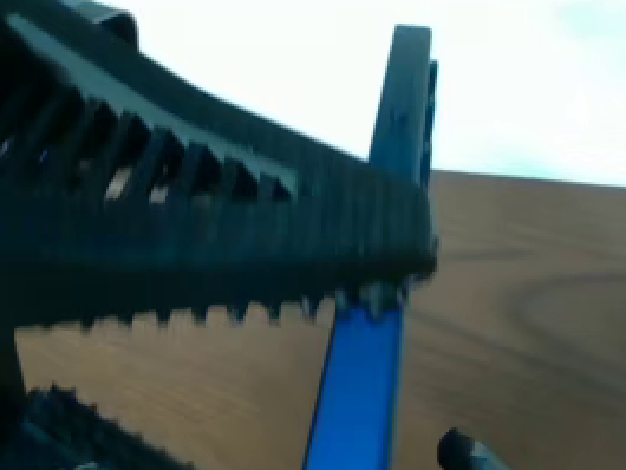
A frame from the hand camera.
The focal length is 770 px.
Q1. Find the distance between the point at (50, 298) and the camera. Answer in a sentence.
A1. The estimated depth of the point at (50, 298) from the camera is 6.7 centimeters.

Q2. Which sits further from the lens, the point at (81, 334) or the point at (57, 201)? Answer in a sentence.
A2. Of the point at (57, 201) and the point at (81, 334), the one farther from the camera is the point at (81, 334).

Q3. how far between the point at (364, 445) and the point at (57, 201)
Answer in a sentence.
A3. Measured point to point, the point at (364, 445) and the point at (57, 201) are 3.9 centimeters apart.

